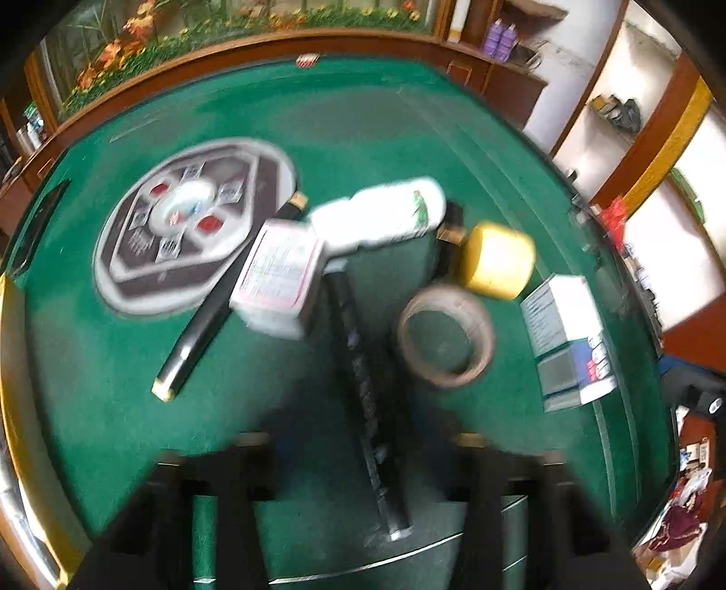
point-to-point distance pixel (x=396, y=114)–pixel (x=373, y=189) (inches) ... 7.7
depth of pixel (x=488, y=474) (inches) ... 2.4
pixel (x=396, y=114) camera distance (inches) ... 10.3
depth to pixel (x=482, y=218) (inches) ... 7.7
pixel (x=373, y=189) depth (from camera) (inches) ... 6.0
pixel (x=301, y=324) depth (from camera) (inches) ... 5.1
